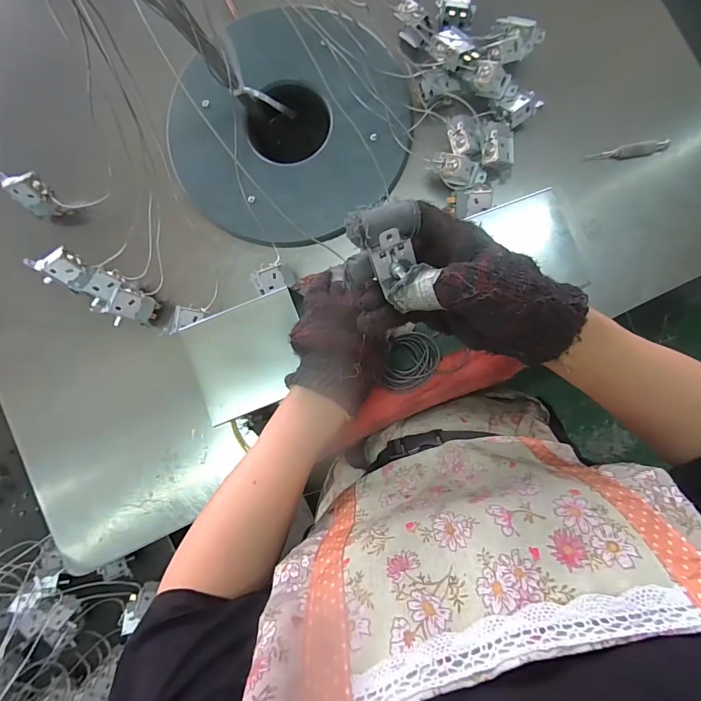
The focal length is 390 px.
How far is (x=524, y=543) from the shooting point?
21.7 centimetres

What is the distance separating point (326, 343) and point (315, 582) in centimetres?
18.3

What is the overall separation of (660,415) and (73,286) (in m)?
0.630

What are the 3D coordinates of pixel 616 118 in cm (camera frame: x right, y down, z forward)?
(40.7, -35.5, 54.8)

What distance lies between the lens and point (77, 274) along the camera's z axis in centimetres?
50.3

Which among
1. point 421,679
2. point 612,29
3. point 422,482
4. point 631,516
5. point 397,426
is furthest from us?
point 612,29

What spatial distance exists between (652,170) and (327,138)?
1.503ft

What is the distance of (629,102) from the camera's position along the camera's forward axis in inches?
20.62

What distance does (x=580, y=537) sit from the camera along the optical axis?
0.688ft

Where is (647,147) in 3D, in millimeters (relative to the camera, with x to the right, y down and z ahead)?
(360, -246, 433)

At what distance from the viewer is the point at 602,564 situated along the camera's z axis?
197 millimetres

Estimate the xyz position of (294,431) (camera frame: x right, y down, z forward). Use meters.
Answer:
(-0.047, 0.070, 0.351)

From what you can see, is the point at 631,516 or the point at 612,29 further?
the point at 612,29

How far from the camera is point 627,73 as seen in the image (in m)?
0.513

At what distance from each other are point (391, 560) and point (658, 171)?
61.5 cm

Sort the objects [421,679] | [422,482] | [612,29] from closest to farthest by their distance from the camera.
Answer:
[421,679] < [422,482] < [612,29]

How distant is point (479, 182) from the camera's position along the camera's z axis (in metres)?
0.448

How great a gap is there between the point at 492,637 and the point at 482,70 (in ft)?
1.737

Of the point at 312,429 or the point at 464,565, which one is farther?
the point at 312,429

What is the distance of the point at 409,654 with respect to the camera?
19.1 centimetres

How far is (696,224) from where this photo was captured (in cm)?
45.3

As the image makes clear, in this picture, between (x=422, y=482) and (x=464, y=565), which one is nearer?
(x=464, y=565)

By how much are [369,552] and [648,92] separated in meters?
0.684
